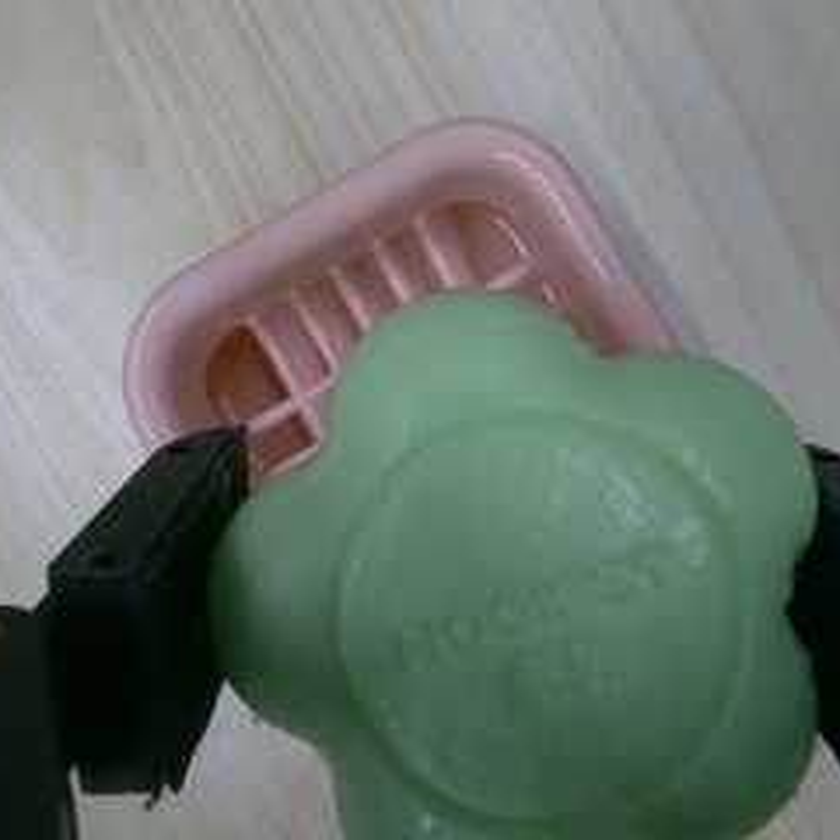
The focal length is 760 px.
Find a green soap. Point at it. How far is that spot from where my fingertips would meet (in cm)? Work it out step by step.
Where the fingertips would meet: pixel (475, 463), depth: about 11.2 cm
Green soap: pixel (502, 586), depth: about 6.8 cm
Ahead = object depth - fingertip depth = 6.8 - 11.2 = -4.4 cm
Right of the fingertips: about -0.1 cm
Down from the fingertips: about 0.8 cm
Straight-line distance = sqrt(ahead^2 + right^2 + down^2) = sqrt((-4.4)^2 + (-0.1)^2 + 0.8^2) = 4.5 cm
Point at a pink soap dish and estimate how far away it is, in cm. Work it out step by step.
Position in the image: (463, 211)
Edge pixels: (128, 377), (600, 221)
Size in the image = sqrt((600 - 128)^2 + (377 - 221)^2) = 497 px
Real size: about 8.2 cm
Depth = focal length * real size / size in the image = 760 * 8.2 / 497 = 12.5 cm
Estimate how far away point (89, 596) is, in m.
0.065
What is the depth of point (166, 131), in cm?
16.1
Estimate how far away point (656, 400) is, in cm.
7.2
